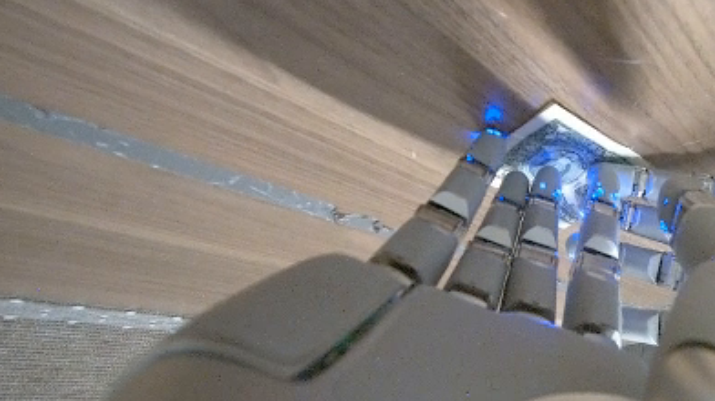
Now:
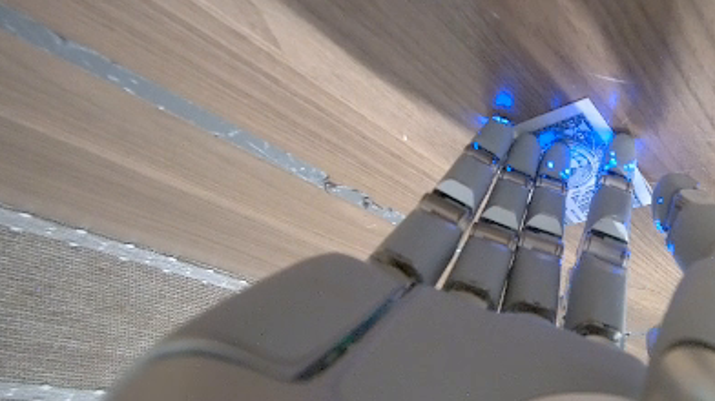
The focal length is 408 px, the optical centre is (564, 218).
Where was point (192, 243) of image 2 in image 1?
[197, 298]
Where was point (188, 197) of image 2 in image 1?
[190, 253]
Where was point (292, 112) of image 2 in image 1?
[294, 147]
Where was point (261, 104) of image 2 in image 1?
[261, 145]
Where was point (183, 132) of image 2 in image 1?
[179, 187]
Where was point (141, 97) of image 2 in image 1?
[132, 159]
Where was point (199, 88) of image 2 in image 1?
[194, 139]
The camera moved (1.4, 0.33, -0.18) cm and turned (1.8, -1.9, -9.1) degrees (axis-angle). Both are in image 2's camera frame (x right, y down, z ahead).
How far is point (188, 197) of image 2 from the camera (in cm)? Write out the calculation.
In image 1: (190, 253)
Lens distortion: small
With the camera's turn undone = (190, 253) rotated by (-1.8, 1.9, 9.1) degrees = (212, 208)
Disparity in x = 212 - 188 = 24 px
Pixels from centre = 212 - 564 = -352 px
Depth = (focal length * move right - pixels from centre * move ahead) / disparity = (408 * 1.4 - (-352) * (-0.18)) / 24 = (571.2 - 63.36) / 24 = 507.84 / 24 = 21.2 cm
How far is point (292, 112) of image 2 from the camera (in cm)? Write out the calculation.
In image 1: (294, 147)
Lens distortion: small, but non-square pixels can throw off triangulation
Depth by eye: about 15.0 cm
